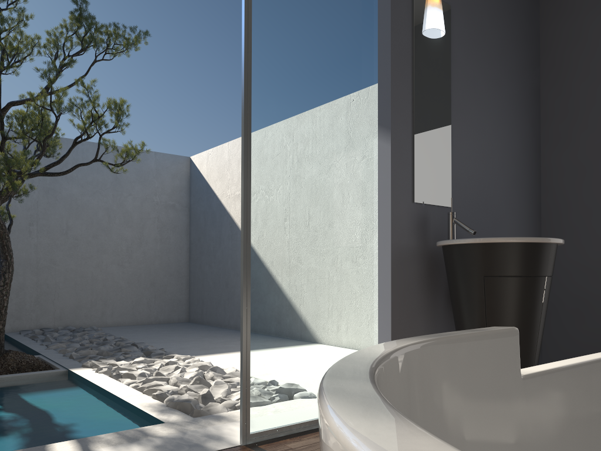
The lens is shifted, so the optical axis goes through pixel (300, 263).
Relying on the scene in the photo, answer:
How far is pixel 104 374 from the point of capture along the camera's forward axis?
13.5 ft

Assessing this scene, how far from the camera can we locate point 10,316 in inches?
276

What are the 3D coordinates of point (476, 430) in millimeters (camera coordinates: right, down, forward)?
(231, 220, 683)

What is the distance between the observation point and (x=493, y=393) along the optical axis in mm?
720

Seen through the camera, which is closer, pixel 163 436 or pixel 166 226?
pixel 163 436

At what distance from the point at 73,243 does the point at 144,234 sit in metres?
1.07

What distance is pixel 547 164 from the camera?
12.8 ft

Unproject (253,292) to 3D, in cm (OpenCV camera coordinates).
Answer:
(-22, 14, 247)

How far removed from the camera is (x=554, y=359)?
383 cm

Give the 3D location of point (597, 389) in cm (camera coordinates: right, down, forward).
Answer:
(53, 22, 92)

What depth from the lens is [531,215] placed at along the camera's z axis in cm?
385

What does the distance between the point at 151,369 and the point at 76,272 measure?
4.00 m

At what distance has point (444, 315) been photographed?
10.5 feet

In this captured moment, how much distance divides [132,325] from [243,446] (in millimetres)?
6077

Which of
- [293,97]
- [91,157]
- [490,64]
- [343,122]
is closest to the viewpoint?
[293,97]

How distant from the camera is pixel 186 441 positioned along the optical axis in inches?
97.1

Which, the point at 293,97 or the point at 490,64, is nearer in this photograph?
the point at 293,97

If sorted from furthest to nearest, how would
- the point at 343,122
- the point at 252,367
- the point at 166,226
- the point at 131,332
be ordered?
the point at 166,226 > the point at 131,332 > the point at 343,122 > the point at 252,367

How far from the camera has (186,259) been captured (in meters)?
8.62

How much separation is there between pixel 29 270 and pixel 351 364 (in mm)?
7705

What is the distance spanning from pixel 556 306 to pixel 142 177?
639 centimetres

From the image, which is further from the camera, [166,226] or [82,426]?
[166,226]

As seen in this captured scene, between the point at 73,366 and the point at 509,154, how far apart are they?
3.88 m
